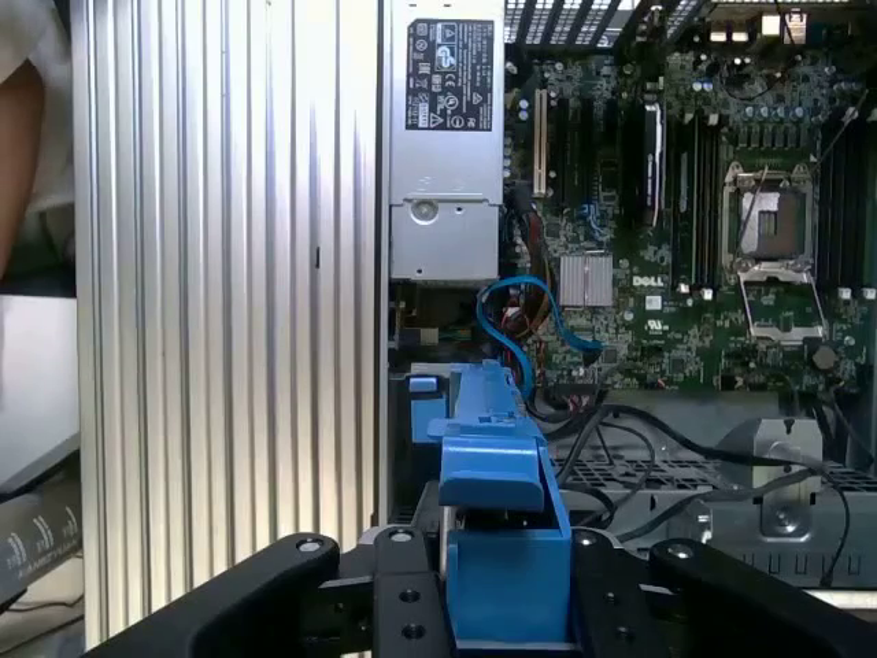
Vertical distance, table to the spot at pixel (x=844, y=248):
0.023 meters
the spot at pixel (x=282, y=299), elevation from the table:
0.000 meters
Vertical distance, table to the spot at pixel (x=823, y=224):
0.021 meters
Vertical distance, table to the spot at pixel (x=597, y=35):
0.048 meters
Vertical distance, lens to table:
0.481 meters
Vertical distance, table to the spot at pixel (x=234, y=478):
0.000 meters
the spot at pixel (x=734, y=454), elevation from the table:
0.080 meters
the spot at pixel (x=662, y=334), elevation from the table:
0.016 meters
